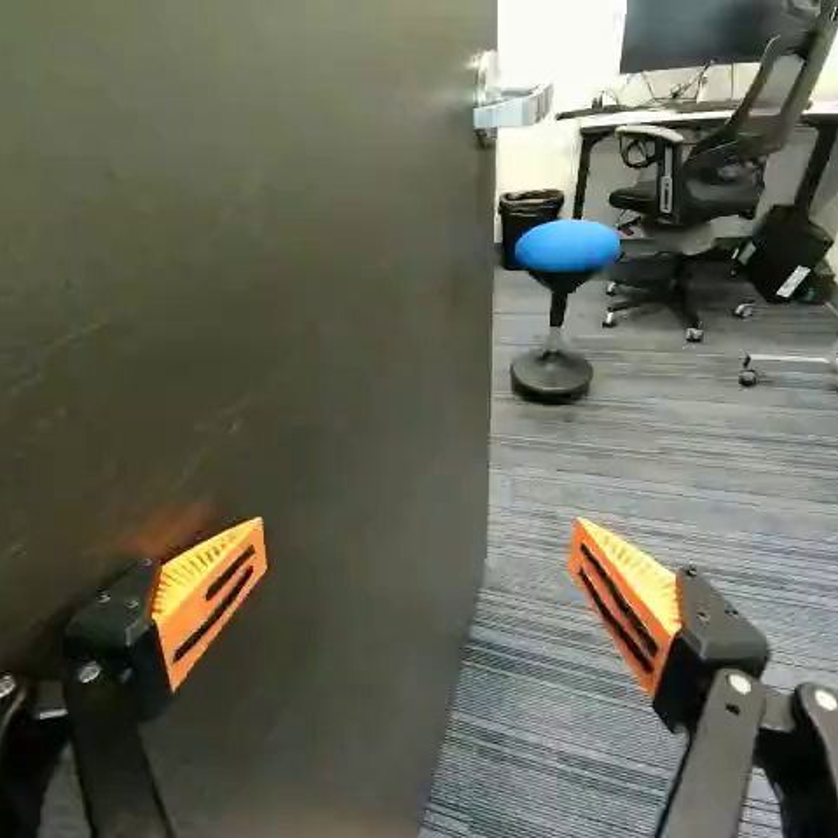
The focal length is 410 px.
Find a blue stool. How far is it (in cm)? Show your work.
Pixel: (561, 254)
Endpoints: (561, 399), (569, 220)
Size in pixels = sqrt((569 - 561)^2 + (399 - 220)^2) = 179 px
Physical size: about 60.2 cm
Depth = focal length * physical size / size in pixels = 410 * 60.2 / 179 = 137.9 cm
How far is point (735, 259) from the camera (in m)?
2.349
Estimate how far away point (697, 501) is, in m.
1.196
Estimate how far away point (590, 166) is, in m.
2.347
